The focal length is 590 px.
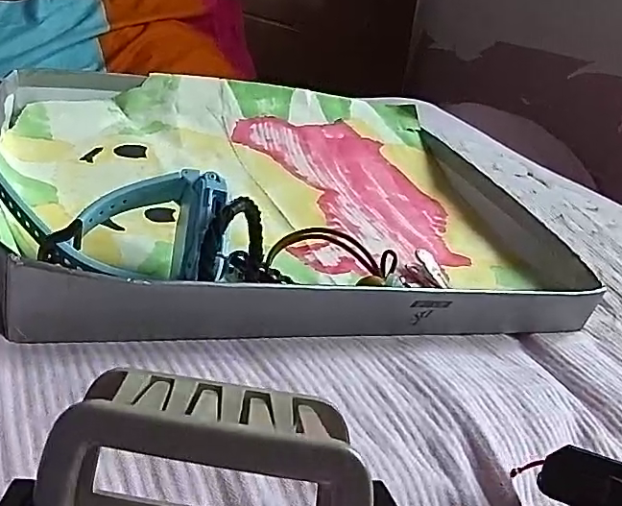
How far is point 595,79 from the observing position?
1250 millimetres

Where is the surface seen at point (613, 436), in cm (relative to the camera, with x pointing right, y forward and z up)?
(15.4, 25.7, -8.3)

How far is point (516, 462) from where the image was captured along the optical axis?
0.211 meters

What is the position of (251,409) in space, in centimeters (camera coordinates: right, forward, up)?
(-1.0, 10.3, -2.8)

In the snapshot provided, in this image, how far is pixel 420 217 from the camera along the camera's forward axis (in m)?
0.423

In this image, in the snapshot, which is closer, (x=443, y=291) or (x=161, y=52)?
(x=443, y=291)

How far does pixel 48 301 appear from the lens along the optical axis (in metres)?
0.188

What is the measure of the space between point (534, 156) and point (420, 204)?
2.960 feet

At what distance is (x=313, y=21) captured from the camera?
167.6 cm

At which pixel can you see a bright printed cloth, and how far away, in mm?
(352,173), 442 mm

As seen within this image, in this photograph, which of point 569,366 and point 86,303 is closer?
point 86,303

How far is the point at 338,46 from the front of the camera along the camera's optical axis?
1.739 m

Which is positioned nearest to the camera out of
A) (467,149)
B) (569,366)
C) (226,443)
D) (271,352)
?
(226,443)

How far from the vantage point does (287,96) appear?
462 millimetres

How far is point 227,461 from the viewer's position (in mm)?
93

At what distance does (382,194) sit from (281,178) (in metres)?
0.080

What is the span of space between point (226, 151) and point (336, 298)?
7.82 inches

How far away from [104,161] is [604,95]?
124.4cm

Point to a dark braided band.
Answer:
[242,240]

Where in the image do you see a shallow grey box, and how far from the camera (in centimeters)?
[304, 314], 23.8 centimeters

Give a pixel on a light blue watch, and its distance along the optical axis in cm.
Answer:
[151,230], 28.7 cm
